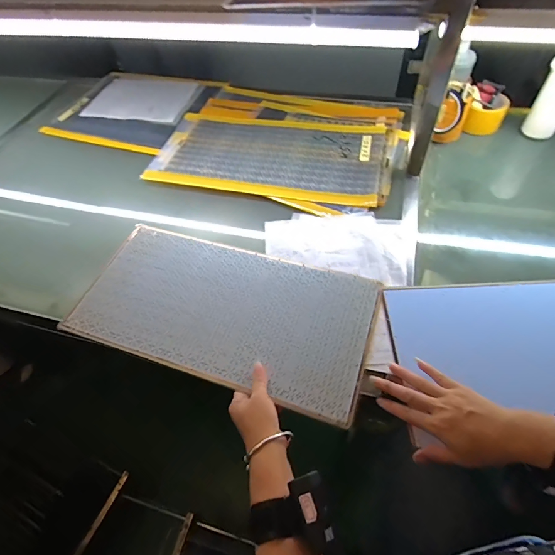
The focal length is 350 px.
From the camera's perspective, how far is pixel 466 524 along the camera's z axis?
469 mm

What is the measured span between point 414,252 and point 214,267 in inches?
14.88

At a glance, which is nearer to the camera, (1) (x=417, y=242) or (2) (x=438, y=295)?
(2) (x=438, y=295)

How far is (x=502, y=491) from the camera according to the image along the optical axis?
46.9 centimetres

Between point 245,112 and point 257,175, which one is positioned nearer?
point 257,175

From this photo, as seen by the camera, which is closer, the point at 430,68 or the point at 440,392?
the point at 440,392

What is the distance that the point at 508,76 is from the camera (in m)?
0.849

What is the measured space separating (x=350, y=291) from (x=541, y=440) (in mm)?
317

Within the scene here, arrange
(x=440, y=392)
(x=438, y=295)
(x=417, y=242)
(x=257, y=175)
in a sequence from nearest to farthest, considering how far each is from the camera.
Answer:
(x=440, y=392) < (x=438, y=295) < (x=417, y=242) < (x=257, y=175)

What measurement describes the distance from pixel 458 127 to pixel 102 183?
115.2 centimetres

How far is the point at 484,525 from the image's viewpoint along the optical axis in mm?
462

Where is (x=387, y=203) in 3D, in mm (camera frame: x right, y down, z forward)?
(227, -153, 724)

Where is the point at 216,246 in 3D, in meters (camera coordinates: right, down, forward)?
(-0.119, -0.061, 0.681)

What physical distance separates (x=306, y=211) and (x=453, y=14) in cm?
50.7

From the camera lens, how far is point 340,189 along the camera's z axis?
75.3 centimetres

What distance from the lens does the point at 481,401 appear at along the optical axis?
43.4cm

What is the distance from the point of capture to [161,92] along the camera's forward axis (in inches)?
40.60

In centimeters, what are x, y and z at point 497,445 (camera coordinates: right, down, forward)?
(24.5, 18.7, 38.9)

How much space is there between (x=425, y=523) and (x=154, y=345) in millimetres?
471

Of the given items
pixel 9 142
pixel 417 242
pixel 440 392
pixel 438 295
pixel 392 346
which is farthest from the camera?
pixel 9 142

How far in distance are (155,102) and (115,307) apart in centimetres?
68.3

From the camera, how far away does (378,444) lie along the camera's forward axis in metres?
0.534

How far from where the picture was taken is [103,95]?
1.017m
